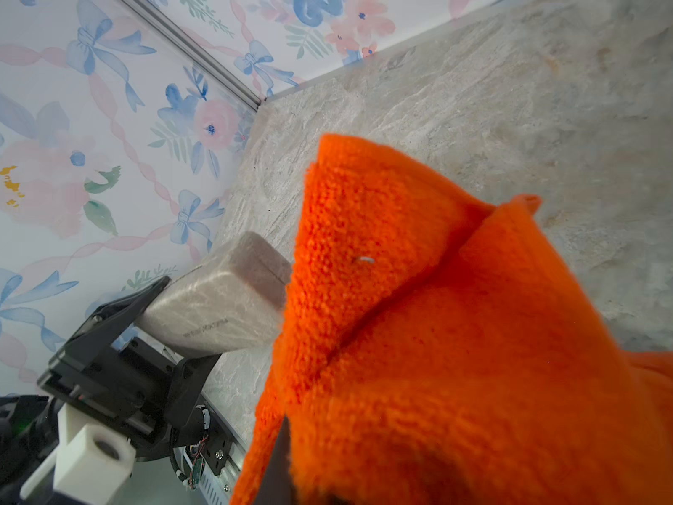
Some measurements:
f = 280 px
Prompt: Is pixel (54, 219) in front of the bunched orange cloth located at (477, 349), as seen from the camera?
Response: No

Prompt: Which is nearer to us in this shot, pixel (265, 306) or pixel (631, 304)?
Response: Pixel (265, 306)

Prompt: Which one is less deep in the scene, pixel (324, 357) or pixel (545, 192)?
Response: Pixel (324, 357)

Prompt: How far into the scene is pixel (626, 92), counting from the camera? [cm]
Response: 30.9 cm

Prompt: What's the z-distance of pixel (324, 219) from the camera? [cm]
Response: 7.2 cm

